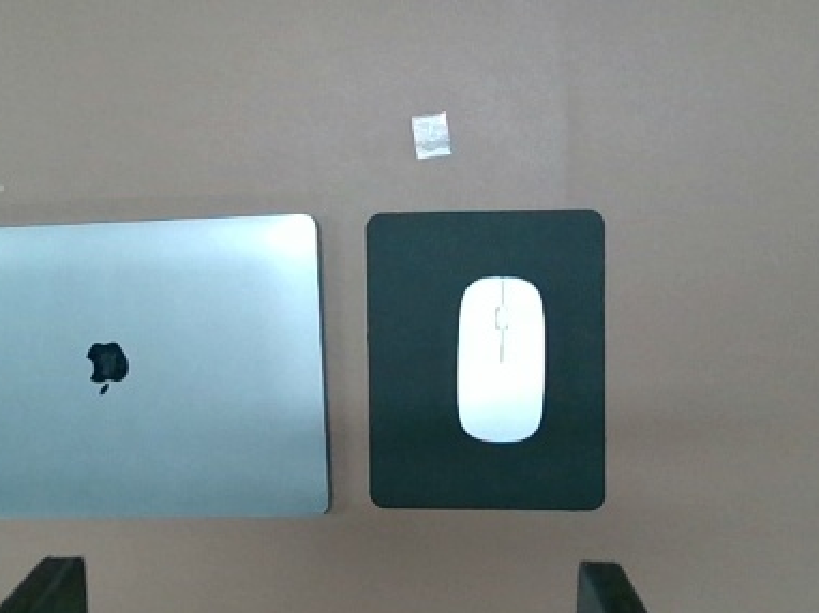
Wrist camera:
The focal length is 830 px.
<question>Does the TCP fall short of the white mouse after 800 millimetres along its heading? (yes/no)</question>
<answer>No</answer>
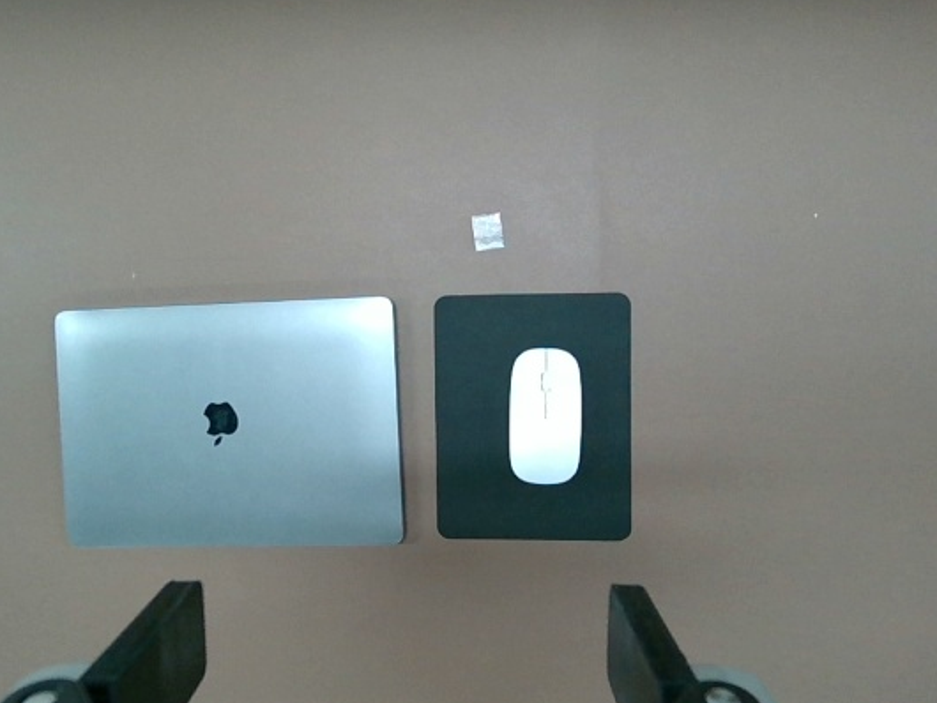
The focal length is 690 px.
<question>Does the TCP fall short of the white mouse after 800 millimetres along its heading? (yes/no)</question>
<answer>No</answer>
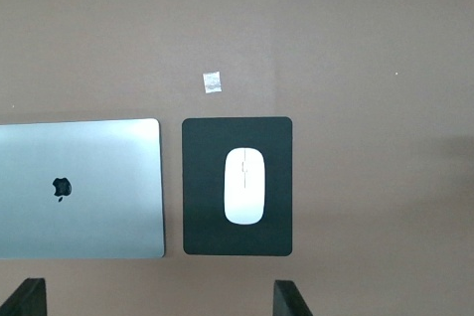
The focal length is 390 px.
<question>Does the TCP fall short of the white mouse after 300 millimetres along its heading? (yes/no)</question>
<answer>Yes</answer>
